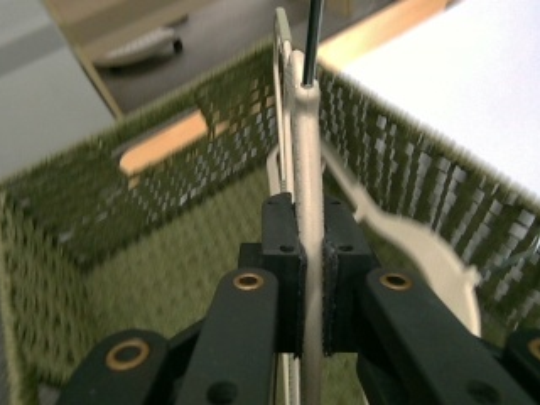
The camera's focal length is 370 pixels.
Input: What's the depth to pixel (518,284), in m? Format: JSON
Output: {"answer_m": 0.218}
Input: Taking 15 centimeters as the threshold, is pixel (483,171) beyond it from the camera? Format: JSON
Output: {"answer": true}
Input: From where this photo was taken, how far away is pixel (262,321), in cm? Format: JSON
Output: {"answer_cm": 6.2}
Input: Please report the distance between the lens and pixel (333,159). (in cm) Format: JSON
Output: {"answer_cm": 31.3}
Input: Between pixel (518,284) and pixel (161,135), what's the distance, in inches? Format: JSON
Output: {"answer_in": 15.5}
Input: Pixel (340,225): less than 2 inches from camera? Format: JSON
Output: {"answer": false}
